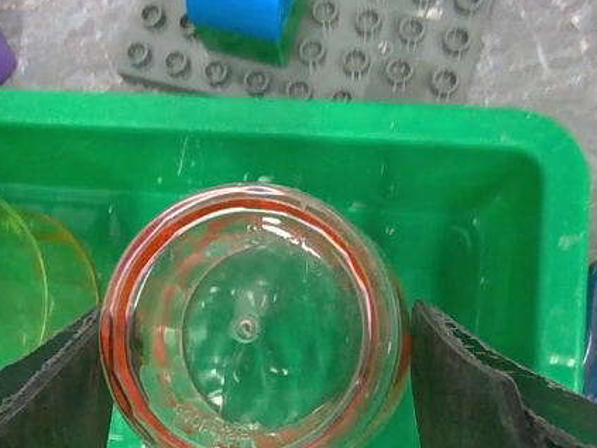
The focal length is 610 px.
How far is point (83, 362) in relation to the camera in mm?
112

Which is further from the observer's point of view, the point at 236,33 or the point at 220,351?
the point at 236,33

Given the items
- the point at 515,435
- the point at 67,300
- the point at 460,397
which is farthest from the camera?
the point at 67,300

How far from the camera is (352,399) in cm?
11.5

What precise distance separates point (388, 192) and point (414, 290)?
38 millimetres

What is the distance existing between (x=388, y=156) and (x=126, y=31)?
136mm

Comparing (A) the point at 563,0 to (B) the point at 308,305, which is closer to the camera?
(B) the point at 308,305

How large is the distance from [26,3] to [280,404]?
218 millimetres

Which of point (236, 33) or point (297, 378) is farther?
point (236, 33)

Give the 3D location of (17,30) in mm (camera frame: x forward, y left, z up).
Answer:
(251, 118, 81)

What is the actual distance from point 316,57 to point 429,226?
73mm

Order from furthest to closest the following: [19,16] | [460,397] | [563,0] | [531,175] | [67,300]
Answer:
[19,16] → [563,0] → [67,300] → [531,175] → [460,397]

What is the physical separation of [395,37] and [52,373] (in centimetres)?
17.2

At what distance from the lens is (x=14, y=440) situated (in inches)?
3.19

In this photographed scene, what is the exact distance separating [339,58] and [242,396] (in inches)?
5.64

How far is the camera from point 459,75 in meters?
0.213

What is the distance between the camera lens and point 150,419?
11.7 centimetres

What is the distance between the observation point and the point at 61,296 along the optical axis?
19.6 cm

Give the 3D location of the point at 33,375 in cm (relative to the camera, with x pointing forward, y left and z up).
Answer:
(9.7, 4.3, -2.5)

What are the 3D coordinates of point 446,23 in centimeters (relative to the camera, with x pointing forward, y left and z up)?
(22.1, -5.3, 7.1)

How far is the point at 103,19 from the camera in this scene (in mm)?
247

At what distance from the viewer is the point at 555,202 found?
15.0cm

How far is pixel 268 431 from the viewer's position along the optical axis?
0.378ft
